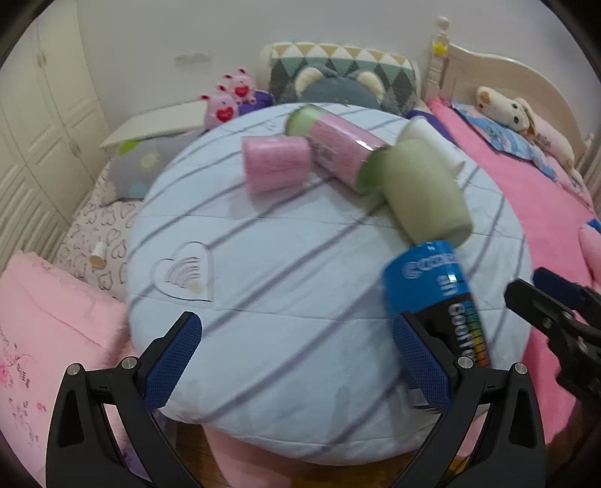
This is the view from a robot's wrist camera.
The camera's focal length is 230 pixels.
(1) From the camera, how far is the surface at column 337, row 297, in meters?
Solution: 0.185 meters
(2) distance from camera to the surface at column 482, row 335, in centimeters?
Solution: 10.2 centimeters
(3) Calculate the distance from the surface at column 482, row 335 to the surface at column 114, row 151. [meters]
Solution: 1.661 meters
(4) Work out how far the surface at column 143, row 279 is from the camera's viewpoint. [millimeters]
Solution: 191 millimeters
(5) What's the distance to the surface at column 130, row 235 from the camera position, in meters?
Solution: 0.231 meters
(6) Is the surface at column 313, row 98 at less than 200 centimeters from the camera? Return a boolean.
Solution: true
